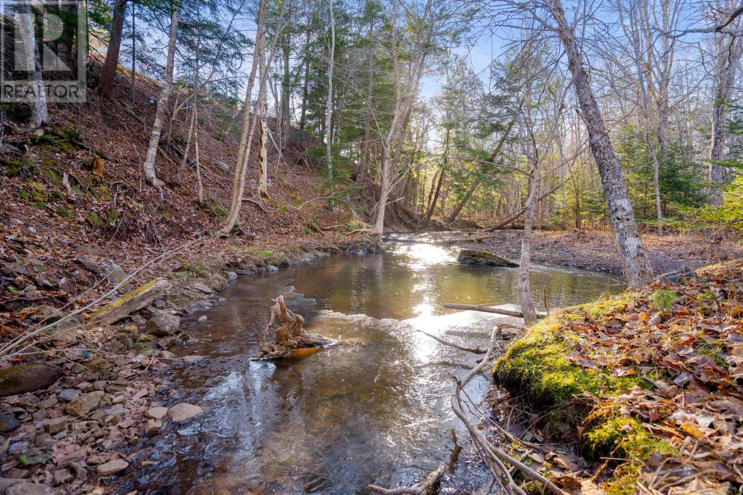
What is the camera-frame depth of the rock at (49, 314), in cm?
374.6
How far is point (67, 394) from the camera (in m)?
3.020
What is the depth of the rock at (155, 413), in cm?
300.2
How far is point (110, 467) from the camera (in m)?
2.350
